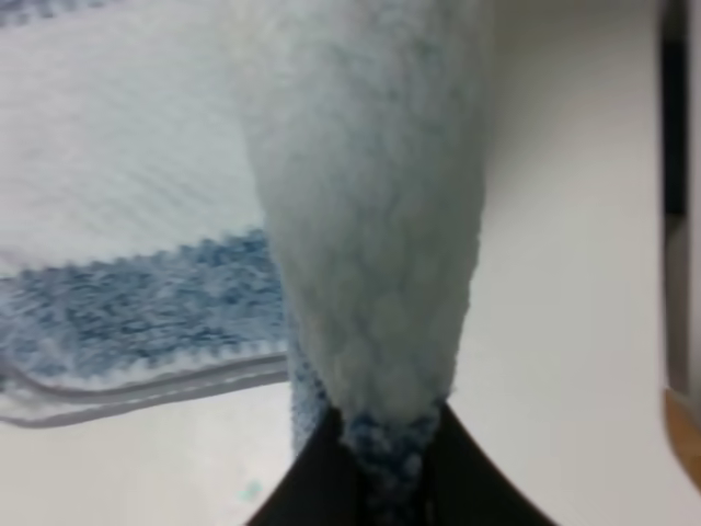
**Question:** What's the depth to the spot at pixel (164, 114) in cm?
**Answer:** 21.6 centimetres.

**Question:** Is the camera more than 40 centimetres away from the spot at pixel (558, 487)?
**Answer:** Nope.

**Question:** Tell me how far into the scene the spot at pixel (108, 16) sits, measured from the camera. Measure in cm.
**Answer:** 20.5 centimetres.

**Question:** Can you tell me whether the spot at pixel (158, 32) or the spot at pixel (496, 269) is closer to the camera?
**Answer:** The spot at pixel (158, 32).

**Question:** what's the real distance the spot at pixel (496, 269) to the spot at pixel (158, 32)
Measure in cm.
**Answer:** 14.2 centimetres.

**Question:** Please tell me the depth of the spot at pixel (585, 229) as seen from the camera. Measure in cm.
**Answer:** 24.6 centimetres.

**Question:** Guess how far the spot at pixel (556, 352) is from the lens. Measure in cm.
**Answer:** 25.5 centimetres.

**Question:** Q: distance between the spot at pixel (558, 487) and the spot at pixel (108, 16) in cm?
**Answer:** 23.2 centimetres.

